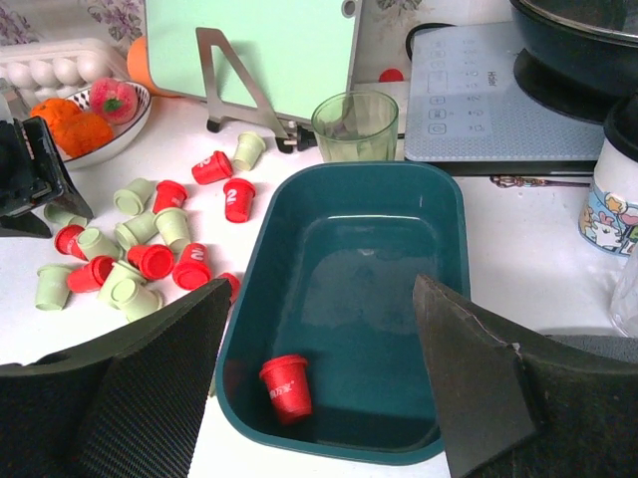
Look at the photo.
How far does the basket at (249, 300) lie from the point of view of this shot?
0.300 metres, roughly.

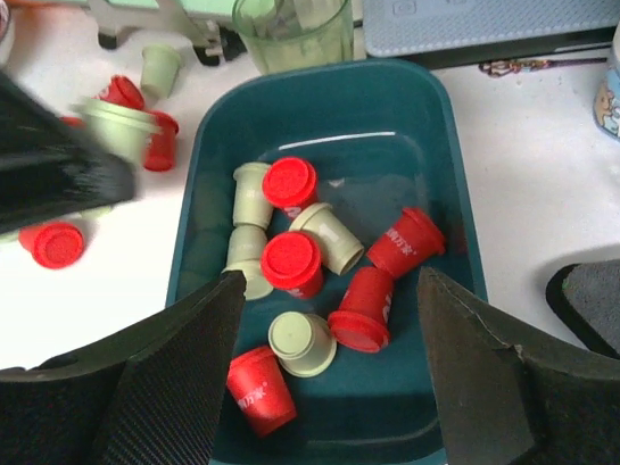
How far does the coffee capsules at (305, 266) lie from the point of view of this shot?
0.259 metres, roughly.

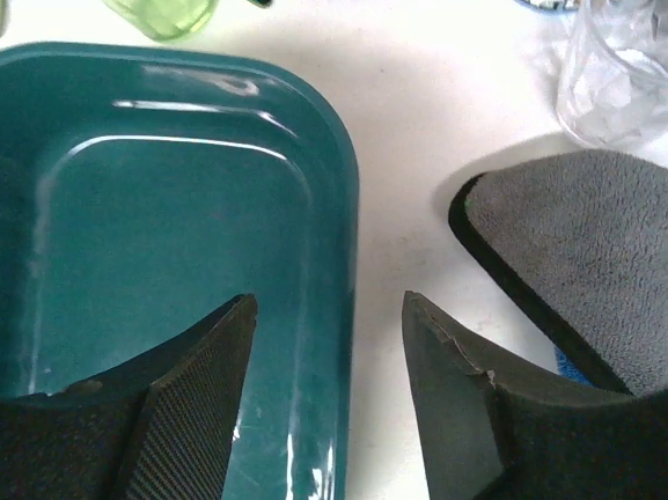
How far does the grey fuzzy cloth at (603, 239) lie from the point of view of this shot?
0.174 metres, roughly.

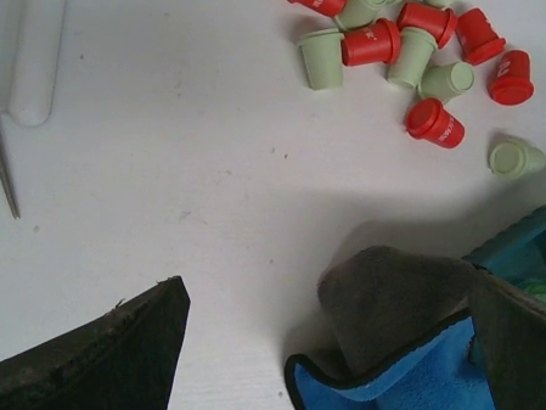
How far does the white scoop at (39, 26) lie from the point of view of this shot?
0.321 metres, roughly.

